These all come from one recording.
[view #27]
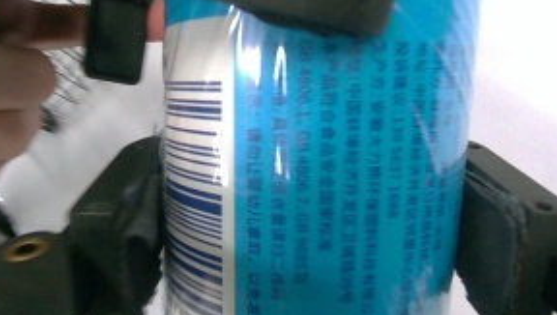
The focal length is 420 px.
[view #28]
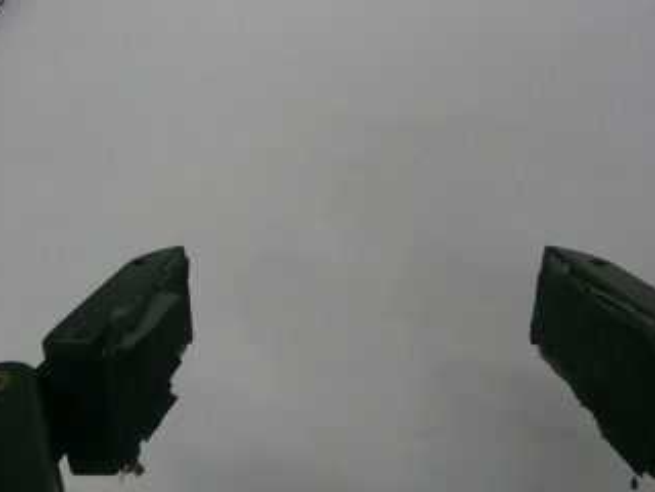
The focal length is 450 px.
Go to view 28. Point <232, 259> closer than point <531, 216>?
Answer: no
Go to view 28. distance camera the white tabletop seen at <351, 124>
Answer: About 201 millimetres.
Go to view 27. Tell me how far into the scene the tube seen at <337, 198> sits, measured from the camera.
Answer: The tube seen at <337, 198> sits about 64 millimetres away.
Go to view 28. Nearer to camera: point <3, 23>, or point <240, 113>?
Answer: Should be point <240, 113>.
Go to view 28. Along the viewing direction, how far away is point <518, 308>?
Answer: 145 millimetres from the camera.
